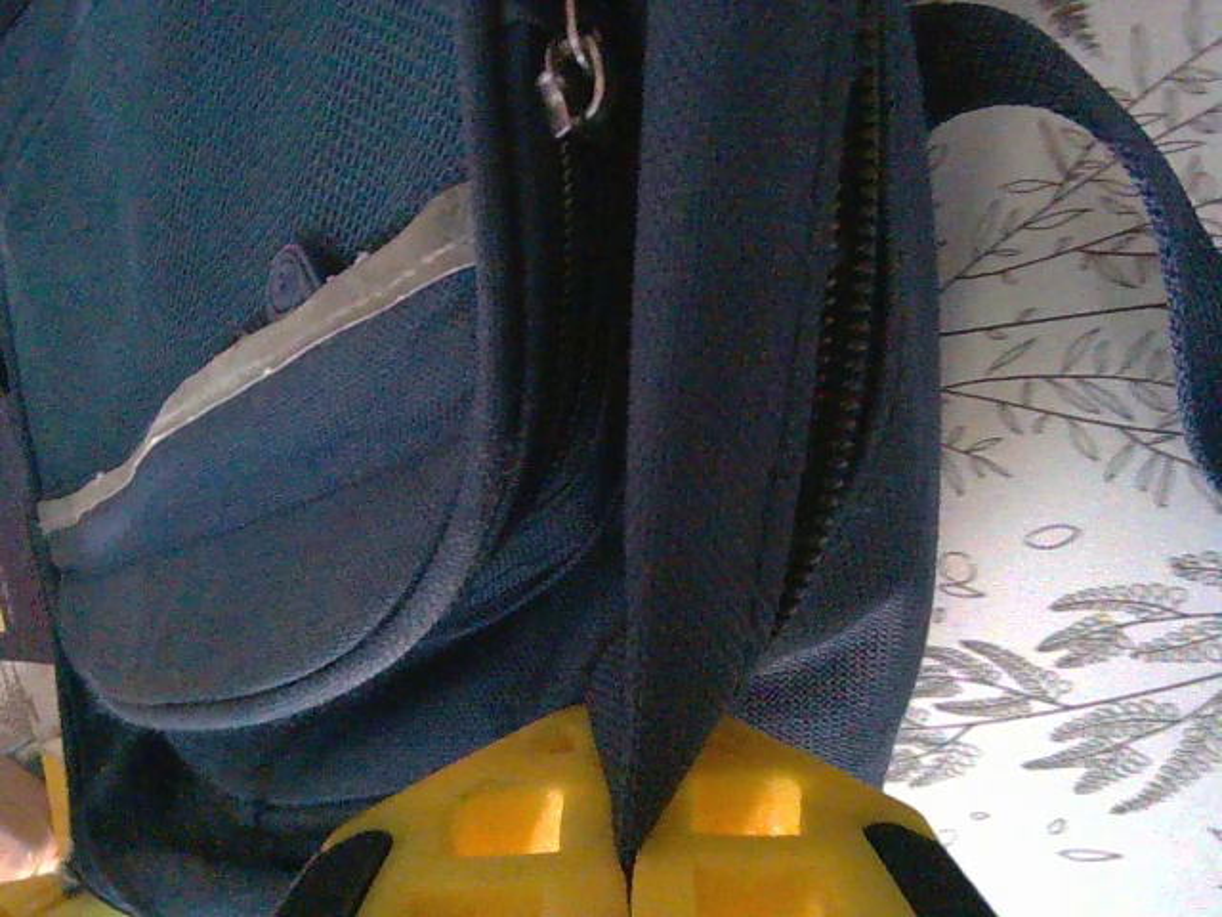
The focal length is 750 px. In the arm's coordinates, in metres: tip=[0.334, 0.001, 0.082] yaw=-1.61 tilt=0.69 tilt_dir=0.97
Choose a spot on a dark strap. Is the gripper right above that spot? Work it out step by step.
Dark strap: pixel (1072, 109)
Spot straight below the gripper: (739, 661)
Error right in the picture ≈ 0.042 m
Error up in the picture ≈ 0.087 m
Picture right, in the arm's axes = (cos(yaw), sin(yaw)) = (cos(-1.61), sin(-1.61)) = (-0.039, -0.999)
Picture up, in the arm's axes = (-sin(yaw), cos(yaw)) = (0.999, -0.039)
Move = error right · picture right + error up · picture up = 0.042 · (-0.039, -0.999) + 0.087 · (0.999, -0.039) = (0.085, -0.045) m
Target = tip + move = (0.334, 0.001) + (0.085, -0.045) = (0.419, -0.044) m
Length of the move = √(0.085² + (-0.045)²) = 0.096 m
Lined up (within 0.02 m)? 0.096 ≥ 0.02, so no
